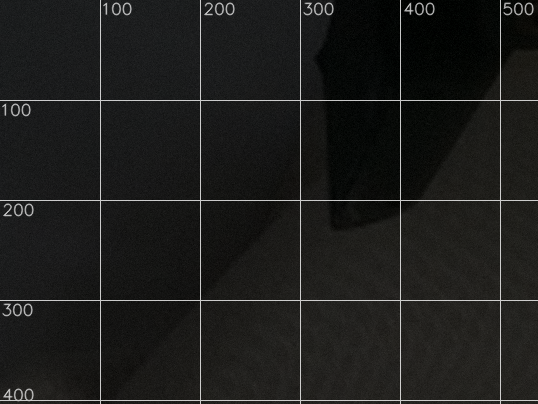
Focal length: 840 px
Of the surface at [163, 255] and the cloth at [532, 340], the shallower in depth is the cloth at [532, 340].
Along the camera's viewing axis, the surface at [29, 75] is 179 millimetres out.
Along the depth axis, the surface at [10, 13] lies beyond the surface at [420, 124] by 89 millimetres.
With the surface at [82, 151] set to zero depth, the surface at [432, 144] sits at -105 millimetres.
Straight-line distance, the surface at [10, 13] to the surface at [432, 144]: 115 millimetres.
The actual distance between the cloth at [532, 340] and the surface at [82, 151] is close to 105 millimetres.
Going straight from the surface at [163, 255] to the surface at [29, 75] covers 59 millimetres.
